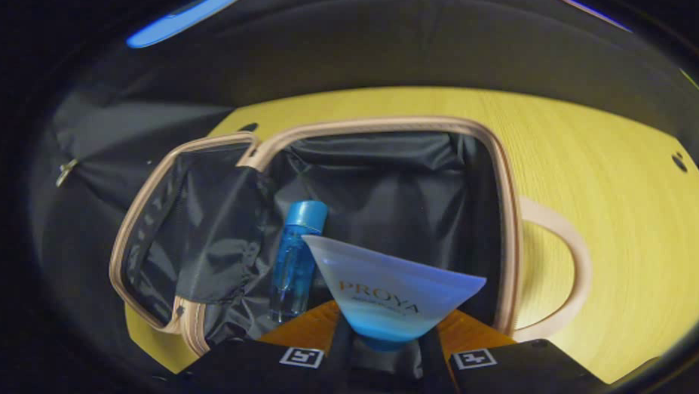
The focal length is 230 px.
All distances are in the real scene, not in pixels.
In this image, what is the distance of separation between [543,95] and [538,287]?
0.38 metres

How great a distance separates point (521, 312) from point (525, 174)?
16.8cm

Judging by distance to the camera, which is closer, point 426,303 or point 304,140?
point 426,303

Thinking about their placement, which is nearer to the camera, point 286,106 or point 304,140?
point 304,140

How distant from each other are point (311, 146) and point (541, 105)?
0.40m

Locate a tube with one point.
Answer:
(393, 290)

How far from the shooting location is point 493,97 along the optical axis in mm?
285

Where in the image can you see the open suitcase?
[501,184]

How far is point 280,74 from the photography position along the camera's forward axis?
14.82 inches

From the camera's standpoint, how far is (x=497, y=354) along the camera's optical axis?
0.05 m

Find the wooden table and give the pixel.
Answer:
[622, 184]

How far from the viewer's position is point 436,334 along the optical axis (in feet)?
0.27

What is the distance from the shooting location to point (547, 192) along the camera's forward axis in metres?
0.18

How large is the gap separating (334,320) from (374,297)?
0.119 feet

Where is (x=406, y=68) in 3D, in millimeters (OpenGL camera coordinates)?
(82, 249, -309)

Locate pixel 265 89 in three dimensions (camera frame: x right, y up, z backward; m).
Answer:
(-0.193, 0.274, -0.415)

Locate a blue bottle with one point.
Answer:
[295,260]

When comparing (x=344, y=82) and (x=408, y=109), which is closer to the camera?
(x=408, y=109)

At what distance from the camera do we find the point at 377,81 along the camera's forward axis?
360mm

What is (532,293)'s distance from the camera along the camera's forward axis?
0.424 ft

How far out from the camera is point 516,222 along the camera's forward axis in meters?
0.12
